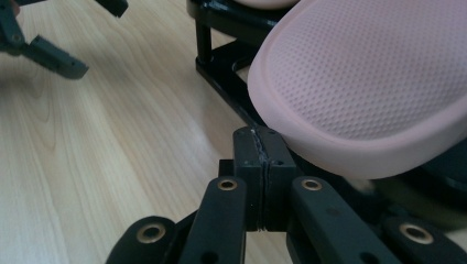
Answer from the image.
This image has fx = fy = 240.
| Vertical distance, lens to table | 19.9 cm. |
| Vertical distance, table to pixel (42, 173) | 0.0 cm. |
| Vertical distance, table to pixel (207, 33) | 5.1 cm. |
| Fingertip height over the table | 10.3 cm. |
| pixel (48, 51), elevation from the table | 7.9 cm. |
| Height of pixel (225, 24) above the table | 10.0 cm. |
